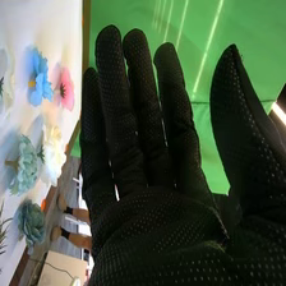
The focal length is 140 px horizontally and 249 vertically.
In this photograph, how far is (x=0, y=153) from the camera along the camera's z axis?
0.675 feet
